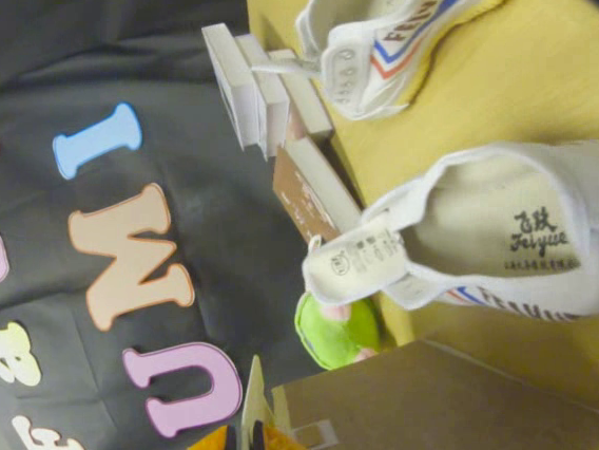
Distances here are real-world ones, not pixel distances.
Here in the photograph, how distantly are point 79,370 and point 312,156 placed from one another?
0.990 m

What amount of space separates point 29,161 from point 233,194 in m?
0.739

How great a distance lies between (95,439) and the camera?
78.7cm

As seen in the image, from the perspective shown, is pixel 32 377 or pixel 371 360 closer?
pixel 371 360

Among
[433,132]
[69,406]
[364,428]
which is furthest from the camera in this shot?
[69,406]

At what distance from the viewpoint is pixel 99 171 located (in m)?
0.909

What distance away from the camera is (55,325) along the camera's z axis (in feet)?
2.739

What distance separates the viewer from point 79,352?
0.829 meters

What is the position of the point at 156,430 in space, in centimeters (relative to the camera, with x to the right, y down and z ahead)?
(-42.6, 70.7, 80.9)

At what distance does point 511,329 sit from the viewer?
0.637 feet

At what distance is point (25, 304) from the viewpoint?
0.837 m

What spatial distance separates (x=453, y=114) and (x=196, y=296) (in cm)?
82.6

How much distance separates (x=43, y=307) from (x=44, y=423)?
1.707 ft

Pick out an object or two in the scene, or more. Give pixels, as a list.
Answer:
- brown cardboard storage box (457, 442)

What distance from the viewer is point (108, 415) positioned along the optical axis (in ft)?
2.640

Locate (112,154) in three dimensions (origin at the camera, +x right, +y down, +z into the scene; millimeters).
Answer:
(-540, -269, 916)

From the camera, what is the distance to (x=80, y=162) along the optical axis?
2.979ft

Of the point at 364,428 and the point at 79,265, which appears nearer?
the point at 364,428
